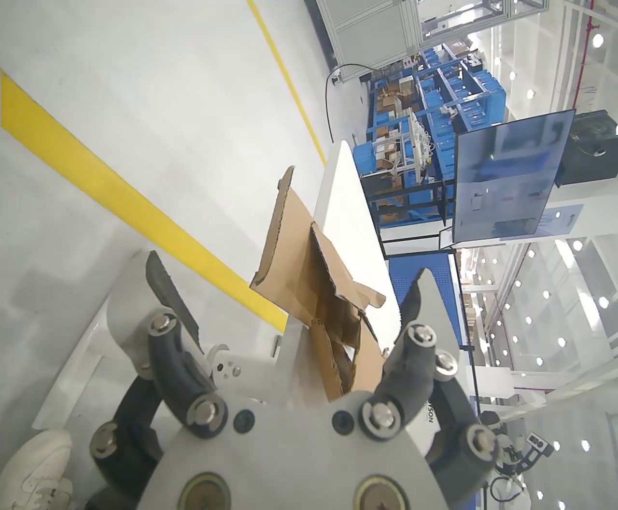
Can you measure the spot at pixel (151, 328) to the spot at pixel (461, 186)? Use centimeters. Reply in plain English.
In the real scene, the spot at pixel (151, 328) and the spot at pixel (461, 186) are separated by 267.7 cm, point to point.

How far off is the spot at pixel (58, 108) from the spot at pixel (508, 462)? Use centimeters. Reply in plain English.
The direct distance between the spot at pixel (508, 462) and the spot at pixel (58, 108) works out to 145.7 cm.

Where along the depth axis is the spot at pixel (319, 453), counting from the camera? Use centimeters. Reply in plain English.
The spot at pixel (319, 453) is at a depth of 5.1 cm.

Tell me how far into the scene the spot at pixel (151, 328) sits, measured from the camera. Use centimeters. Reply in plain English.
The estimated depth of the spot at pixel (151, 328) from the camera is 7.7 cm.

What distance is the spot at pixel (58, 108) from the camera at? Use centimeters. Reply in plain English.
The depth of the spot at pixel (58, 108) is 48.7 cm.

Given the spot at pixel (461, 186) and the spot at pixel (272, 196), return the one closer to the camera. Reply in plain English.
Of the spot at pixel (461, 186) and the spot at pixel (272, 196), the camera is closer to the spot at pixel (272, 196).

